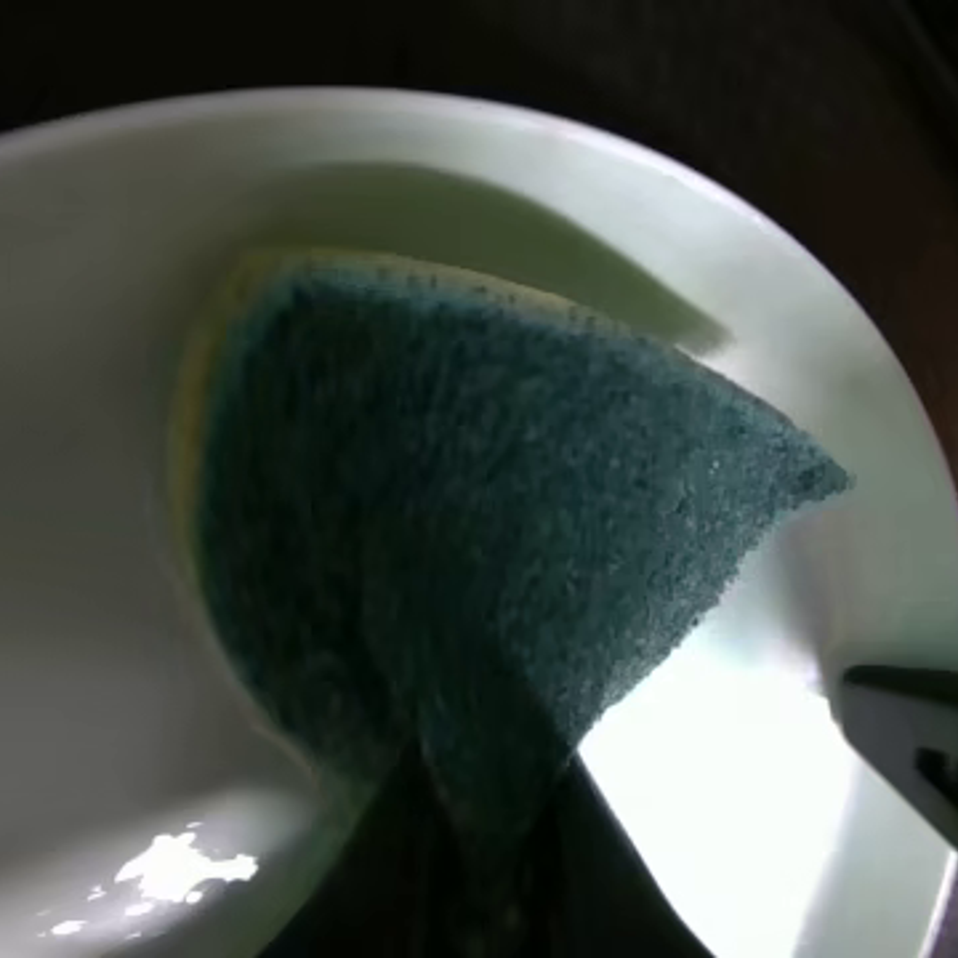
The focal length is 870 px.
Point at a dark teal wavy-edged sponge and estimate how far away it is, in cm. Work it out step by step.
Pixel: (485, 488)
Opposite edges: (252, 690), (597, 317)
Size in pixels = √((597 - 252)² + (690 - 317)²) = 508 px
Actual size ≈ 6.0 cm
Depth = focal length × actual size / size in pixels = 870 × 6.0 / 508 = 10.3 cm
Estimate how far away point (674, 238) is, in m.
0.11
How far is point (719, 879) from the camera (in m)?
0.14
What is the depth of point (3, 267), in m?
0.08
